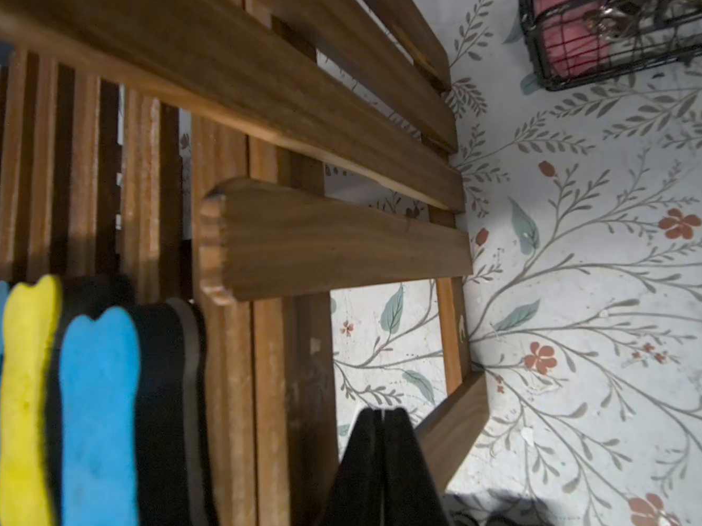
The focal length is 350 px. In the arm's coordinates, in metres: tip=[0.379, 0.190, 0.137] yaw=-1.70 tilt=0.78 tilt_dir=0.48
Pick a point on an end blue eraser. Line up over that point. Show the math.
End blue eraser: pixel (98, 424)
Where the gripper would land: (495, 350)
Offset right in the image ~ -0.059 m
Offset up in the image ~ 0.002 m
Image right, in the arm's axes = (cos(yaw), sin(yaw)) = (cos(-1.70), sin(-1.70)) = (-0.129, -0.992)
Image up, in the arm's axes = (-sin(yaw), cos(yaw)) = (0.992, -0.129)
Move = offset right * image right + offset up * image up = -0.059 * (-0.129, -0.992) + 0.002 * (0.992, -0.129) = (0.010, 0.058) m
New position = tip + move = (0.379, 0.190) + (0.010, 0.058) = (0.389, 0.248) m
Length of the move = sqrt(0.010**2 + 0.058**2) = 0.059 m
Lined up before the move (within 0.02 m)? 0.059 >= 0.02, so no
